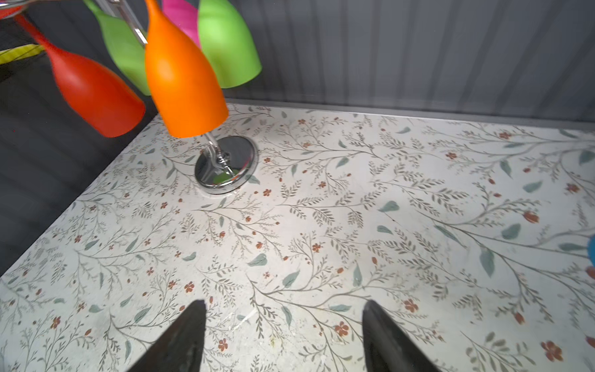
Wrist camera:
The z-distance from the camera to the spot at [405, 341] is 7 centimeters.
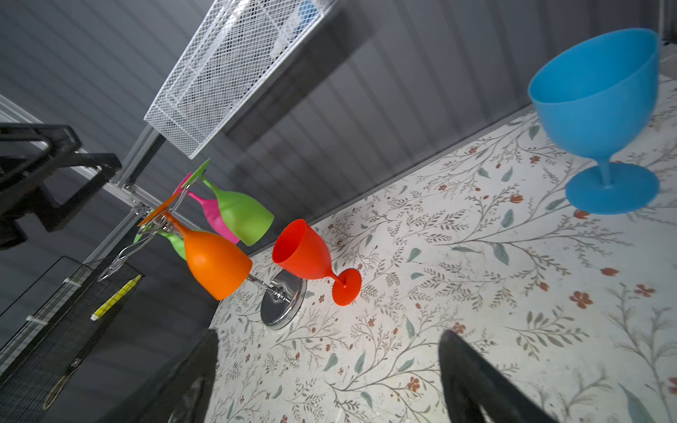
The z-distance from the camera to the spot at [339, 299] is 49 centimeters.
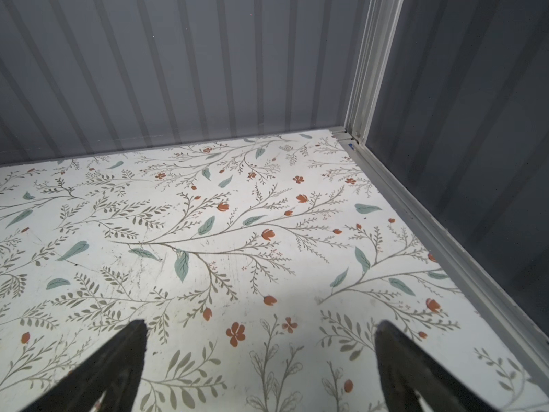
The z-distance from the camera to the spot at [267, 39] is 38 centimeters.
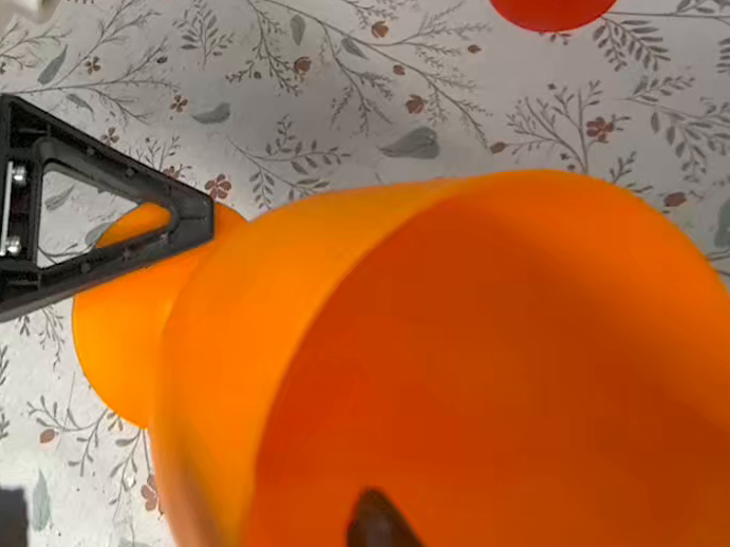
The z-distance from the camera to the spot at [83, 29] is 49 centimeters.
